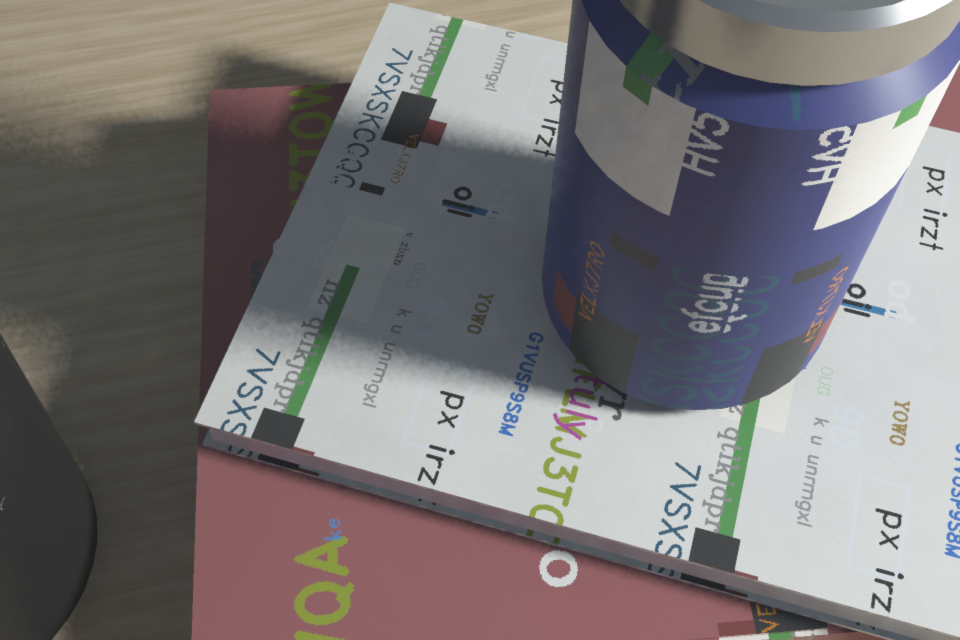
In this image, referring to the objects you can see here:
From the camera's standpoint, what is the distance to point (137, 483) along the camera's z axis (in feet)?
0.995

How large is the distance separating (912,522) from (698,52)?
126 millimetres

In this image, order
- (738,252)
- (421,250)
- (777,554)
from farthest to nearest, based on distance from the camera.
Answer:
(421,250) → (777,554) → (738,252)

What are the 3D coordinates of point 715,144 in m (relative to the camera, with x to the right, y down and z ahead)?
(0.037, -0.028, 0.197)

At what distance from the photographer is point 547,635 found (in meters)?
0.261

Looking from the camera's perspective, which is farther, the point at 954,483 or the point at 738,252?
the point at 954,483

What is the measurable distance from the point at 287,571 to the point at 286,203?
0.320 feet

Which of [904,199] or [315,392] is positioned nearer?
[315,392]

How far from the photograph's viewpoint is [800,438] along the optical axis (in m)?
0.273

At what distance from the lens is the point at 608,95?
207mm

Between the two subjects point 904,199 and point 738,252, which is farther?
point 904,199

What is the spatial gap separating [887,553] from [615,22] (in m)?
0.129

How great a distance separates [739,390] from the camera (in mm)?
264

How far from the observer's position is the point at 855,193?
21.0cm

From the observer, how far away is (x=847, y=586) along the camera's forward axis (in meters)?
0.255

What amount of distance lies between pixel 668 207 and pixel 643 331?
0.040m

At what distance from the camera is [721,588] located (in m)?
0.266

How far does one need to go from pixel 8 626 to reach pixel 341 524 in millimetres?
72

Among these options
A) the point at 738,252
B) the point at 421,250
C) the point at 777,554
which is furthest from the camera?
the point at 421,250

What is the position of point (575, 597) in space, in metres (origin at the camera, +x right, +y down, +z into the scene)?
(0.020, 0.059, 0.265)

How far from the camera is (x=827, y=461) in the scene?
0.270m

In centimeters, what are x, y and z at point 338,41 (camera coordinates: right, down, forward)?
(-4.3, -8.4, 38.1)

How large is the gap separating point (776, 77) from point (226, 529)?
0.154 meters
